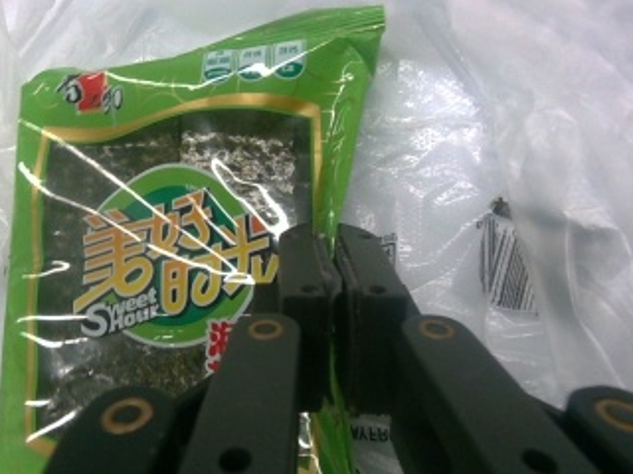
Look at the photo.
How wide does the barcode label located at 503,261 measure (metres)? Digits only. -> 0.010
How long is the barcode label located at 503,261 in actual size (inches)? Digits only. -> 1.1
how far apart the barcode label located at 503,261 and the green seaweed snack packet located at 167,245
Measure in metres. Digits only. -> 0.085
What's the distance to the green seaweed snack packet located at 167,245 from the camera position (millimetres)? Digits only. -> 107
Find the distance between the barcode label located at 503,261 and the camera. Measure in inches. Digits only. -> 4.3
